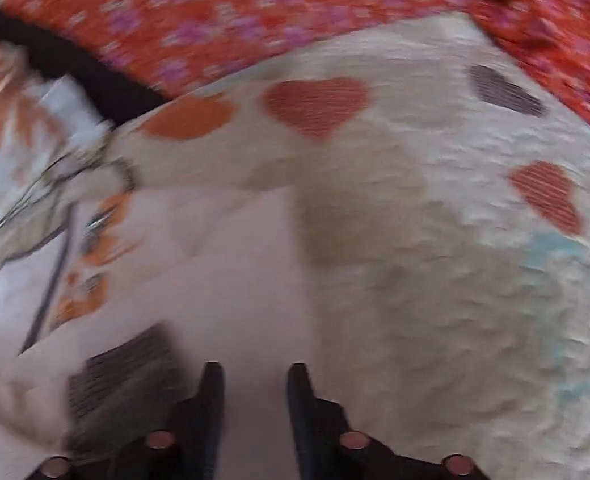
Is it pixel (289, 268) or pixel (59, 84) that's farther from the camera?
The farther one is pixel (59, 84).
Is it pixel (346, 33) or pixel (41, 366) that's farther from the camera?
The farther one is pixel (346, 33).
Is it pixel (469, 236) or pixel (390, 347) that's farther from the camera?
The farther one is pixel (469, 236).
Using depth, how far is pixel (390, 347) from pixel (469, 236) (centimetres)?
Estimated: 8 centimetres.
